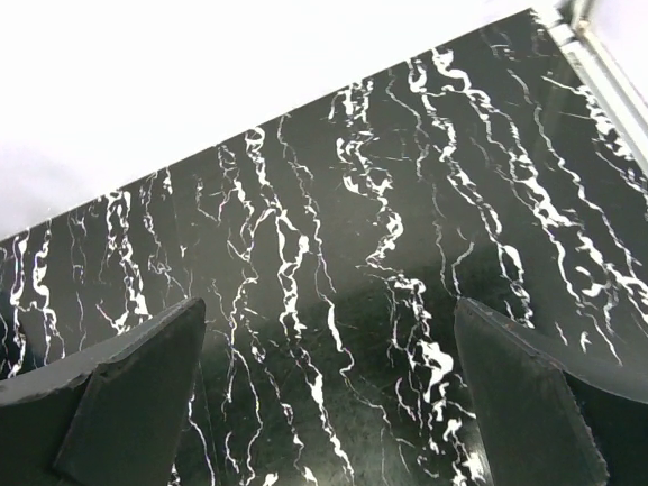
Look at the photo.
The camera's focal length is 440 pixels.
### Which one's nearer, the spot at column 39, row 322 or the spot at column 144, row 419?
Looks like the spot at column 144, row 419.

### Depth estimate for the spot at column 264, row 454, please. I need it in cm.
I'd say 44.5 cm.

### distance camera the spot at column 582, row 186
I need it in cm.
Close to 44.3 cm.

